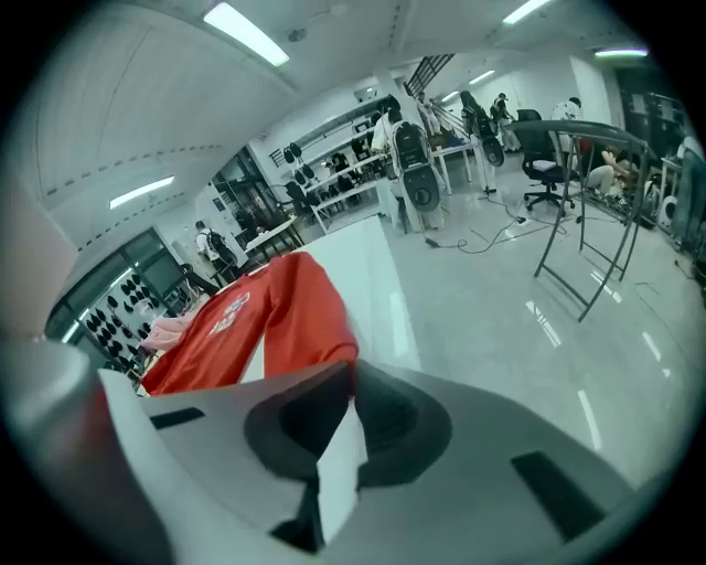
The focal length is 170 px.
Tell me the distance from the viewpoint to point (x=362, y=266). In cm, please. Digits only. 27.4
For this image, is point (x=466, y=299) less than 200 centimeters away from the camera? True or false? True
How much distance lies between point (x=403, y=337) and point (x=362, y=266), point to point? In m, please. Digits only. 0.153
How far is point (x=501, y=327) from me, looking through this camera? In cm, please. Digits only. 72.3
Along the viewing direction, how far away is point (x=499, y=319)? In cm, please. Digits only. 76.0
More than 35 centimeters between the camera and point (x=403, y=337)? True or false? False
